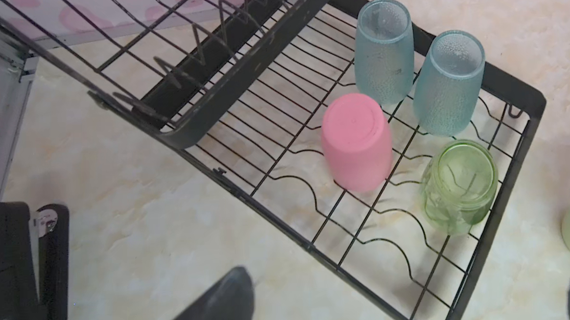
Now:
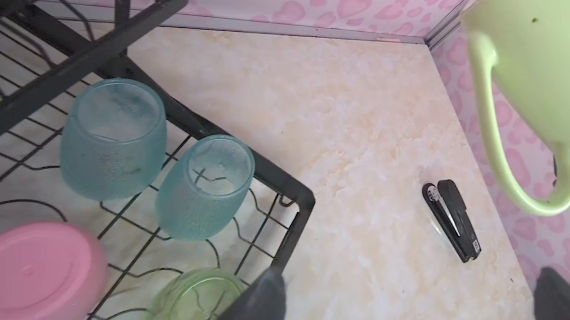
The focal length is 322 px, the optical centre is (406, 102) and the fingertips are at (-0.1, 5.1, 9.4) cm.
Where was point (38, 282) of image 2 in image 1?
[360, 127]
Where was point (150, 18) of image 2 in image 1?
out of view
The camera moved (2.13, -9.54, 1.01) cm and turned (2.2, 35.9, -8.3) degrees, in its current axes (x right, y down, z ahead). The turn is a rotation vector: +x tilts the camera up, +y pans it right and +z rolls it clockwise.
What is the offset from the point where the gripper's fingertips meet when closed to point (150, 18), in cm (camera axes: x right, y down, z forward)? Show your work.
Same point in image 1: out of view, so can't triangulate
Estimated depth ~ 20.7 cm
Right of the camera ~ -16.4 cm
Down from the camera ~ -5.1 cm
Offset = (right, down, depth) - fingertips = (-16.4, -5.1, 20.7) - (-0.1, 5.1, 9.4) = (-16.3, -10.2, 11.3) cm
Would closing now pinch that exact spot? no
